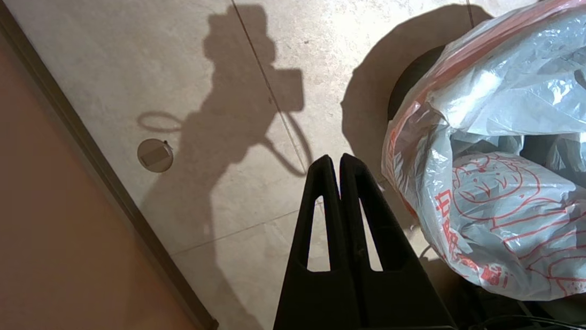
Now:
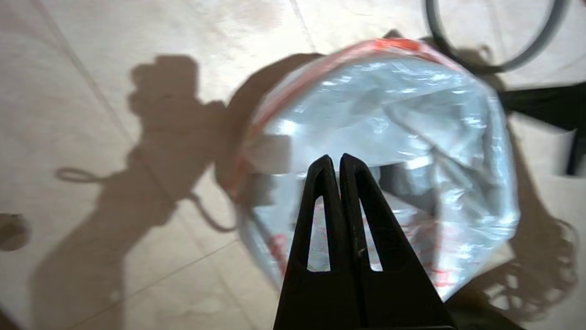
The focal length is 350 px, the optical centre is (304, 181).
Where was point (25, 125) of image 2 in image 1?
[180, 60]
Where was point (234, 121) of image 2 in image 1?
[370, 73]
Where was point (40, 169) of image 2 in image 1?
[188, 102]
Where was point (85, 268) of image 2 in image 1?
[212, 197]
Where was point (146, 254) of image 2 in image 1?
[265, 193]
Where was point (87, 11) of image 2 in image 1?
out of view
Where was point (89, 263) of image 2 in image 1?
[216, 194]
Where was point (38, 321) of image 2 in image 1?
[170, 237]
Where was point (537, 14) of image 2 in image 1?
out of view
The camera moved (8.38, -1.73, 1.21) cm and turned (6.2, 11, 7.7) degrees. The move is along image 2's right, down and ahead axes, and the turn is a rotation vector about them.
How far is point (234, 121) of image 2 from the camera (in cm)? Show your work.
Match in image 1: (370, 73)
Lens distortion: small
Without the rotation = (370, 73) rotated by (-6.2, -11, -7.7) degrees = (289, 111)
Shift in x = 289 - 234 = 55 px
Pixels from centre = 289 - 304 = -15 px
Depth = (focal length * move right - pixels from centre * move ahead) / shift = (350 * 8.38 - (-15) * 1.21) / 55 = (2933 - (-18.15)) / 55 = 2951.15 / 55 = 53.7 cm
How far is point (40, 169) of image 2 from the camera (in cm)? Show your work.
Match in image 1: (188, 102)
Lens distortion: small
Without the rotation = (188, 102) rotated by (-6.2, -11, -7.7) degrees = (102, 158)
Shift in x = 102 - 40 = 62 px
Pixels from centre = 102 - 304 = -202 px
Depth = (focal length * move right - pixels from centre * move ahead) / shift = (350 * 8.38 - (-202) * 1.21) / 62 = (2933 - (-244.42)) / 62 = 3177.42 / 62 = 51.2 cm
